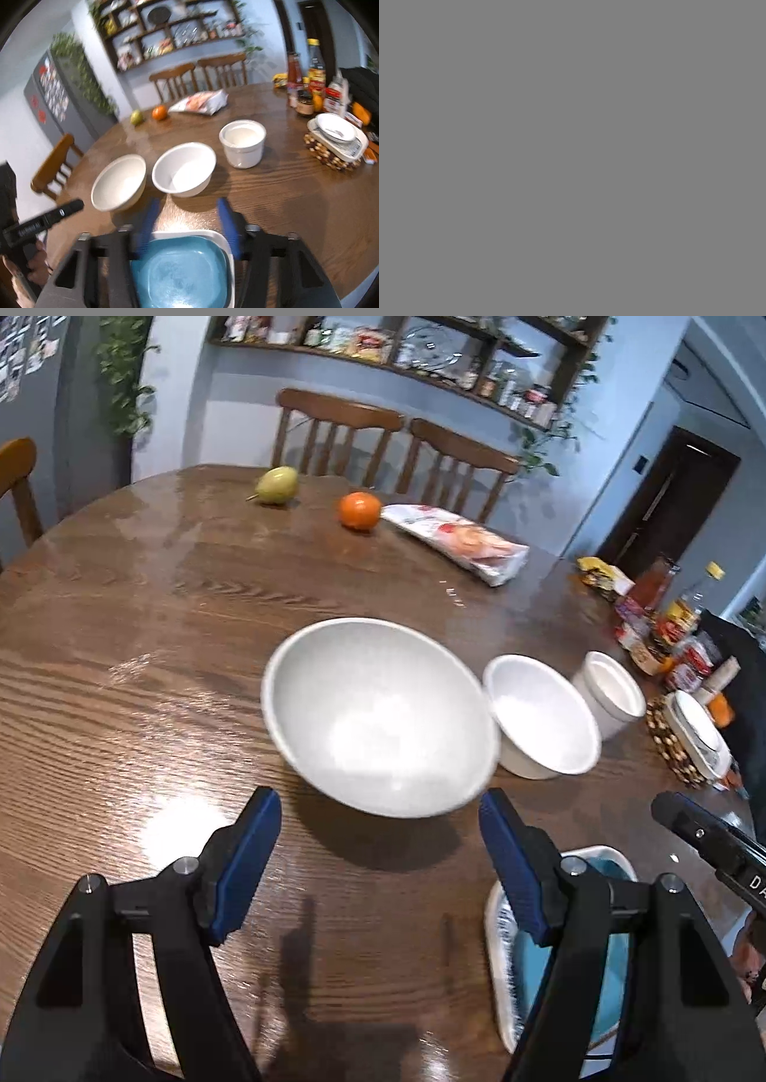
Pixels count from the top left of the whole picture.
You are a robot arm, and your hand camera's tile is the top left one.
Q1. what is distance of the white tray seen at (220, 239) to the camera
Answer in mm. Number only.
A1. 162

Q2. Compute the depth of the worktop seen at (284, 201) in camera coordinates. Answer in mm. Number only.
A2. 188

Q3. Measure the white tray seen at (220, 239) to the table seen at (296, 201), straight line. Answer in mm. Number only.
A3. 136

